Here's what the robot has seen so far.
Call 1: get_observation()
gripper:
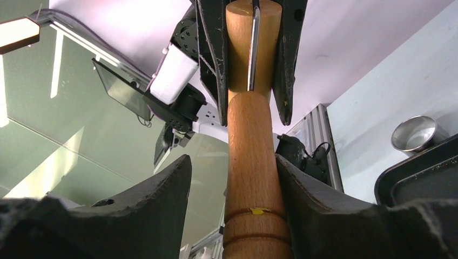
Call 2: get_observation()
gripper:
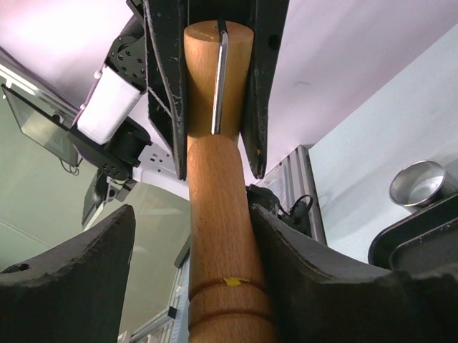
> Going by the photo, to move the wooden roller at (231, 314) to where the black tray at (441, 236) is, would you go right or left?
right
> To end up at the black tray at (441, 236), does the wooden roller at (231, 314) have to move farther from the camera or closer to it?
farther
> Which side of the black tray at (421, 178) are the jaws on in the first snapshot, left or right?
left
